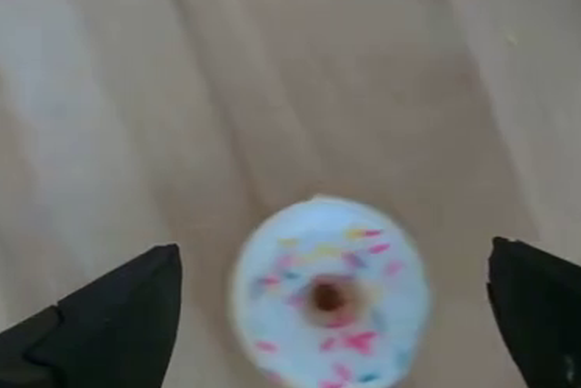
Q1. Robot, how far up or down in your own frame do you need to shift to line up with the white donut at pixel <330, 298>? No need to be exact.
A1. down: 0.02 m

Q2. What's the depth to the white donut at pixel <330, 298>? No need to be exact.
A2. ~0.13 m

